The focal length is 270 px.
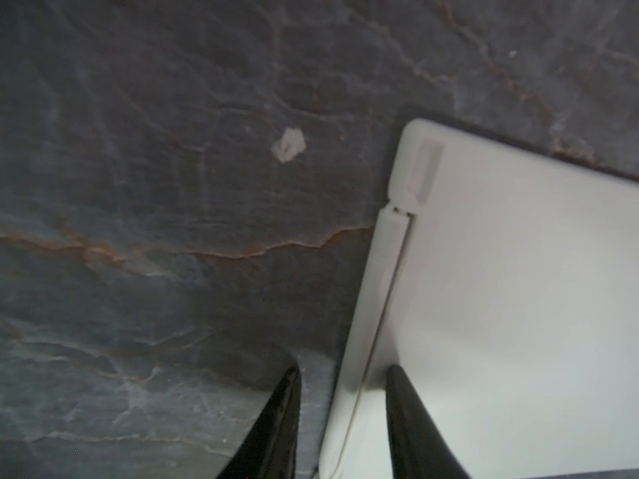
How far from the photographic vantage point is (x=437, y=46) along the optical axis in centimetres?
5.7

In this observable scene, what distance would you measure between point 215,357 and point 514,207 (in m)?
0.101

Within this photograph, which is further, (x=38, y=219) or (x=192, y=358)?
(x=192, y=358)

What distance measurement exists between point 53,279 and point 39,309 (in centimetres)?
1.1

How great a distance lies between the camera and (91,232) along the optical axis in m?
0.069

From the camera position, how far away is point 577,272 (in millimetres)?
82

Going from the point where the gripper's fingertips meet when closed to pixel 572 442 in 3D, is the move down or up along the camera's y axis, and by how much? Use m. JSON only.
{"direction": "down", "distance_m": 0.044}

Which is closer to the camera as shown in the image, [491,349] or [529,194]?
[529,194]

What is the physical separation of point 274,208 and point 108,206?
3.8cm

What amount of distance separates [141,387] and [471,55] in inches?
5.08

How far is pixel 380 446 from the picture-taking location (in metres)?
0.117

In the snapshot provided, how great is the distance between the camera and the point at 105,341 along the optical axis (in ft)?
0.273

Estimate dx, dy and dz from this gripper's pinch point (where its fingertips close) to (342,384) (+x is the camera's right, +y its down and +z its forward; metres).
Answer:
(0.001, 0.000, 0.001)

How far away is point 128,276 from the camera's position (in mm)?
75

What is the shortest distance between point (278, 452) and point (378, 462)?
0.248 feet

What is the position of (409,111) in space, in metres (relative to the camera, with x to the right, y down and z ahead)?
(0.022, -0.028, 0.062)

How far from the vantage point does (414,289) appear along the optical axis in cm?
8.3

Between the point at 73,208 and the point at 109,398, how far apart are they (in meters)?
0.062

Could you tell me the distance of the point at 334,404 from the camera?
0.337 feet

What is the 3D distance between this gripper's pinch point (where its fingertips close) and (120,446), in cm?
8.2

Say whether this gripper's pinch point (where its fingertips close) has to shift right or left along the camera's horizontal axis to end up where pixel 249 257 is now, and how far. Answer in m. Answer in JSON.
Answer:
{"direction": "left", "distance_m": 0.027}

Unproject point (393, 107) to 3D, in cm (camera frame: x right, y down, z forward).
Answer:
(1.8, -2.9, 6.1)

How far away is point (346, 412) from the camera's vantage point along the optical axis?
10.4 cm

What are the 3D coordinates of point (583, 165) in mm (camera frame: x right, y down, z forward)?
(75, -20, 70)

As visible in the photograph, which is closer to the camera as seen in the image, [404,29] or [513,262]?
[404,29]
